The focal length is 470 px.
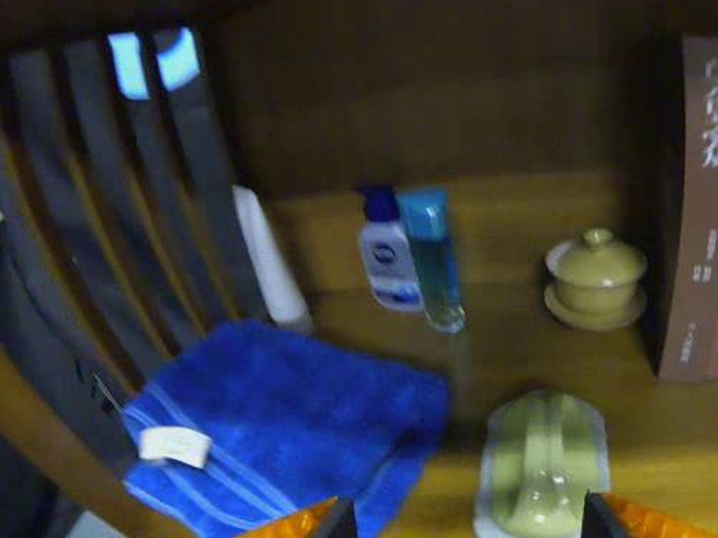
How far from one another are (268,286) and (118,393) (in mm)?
178

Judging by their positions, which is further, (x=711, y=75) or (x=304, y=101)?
(x=304, y=101)

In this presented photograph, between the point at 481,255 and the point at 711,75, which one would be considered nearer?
the point at 711,75

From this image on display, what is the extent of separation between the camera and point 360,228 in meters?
0.462

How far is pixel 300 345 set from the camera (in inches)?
12.61

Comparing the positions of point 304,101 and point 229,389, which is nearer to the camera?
point 229,389

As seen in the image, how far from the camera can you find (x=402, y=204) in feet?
1.135

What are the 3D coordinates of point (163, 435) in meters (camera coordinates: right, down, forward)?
(-0.128, 0.112, 0.261)

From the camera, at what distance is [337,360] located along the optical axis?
0.989 feet

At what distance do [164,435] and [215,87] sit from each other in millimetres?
350

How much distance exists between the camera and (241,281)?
443mm

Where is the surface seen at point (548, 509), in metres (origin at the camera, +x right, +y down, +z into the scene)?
(0.084, 0.130, 0.180)

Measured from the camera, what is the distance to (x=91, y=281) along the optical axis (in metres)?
0.291

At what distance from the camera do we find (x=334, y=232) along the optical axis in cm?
47.3

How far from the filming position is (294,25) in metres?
0.371

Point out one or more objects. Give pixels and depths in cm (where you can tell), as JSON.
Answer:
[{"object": "saucer", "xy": [584, 322], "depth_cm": 34.2}, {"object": "clear blue bottle", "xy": [432, 258]}, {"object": "folded blue towel", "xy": [281, 426], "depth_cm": 25.9}, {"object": "handle", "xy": [540, 476], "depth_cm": 18.9}]

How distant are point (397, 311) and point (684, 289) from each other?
0.879 feet

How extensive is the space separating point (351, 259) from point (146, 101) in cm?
27.2
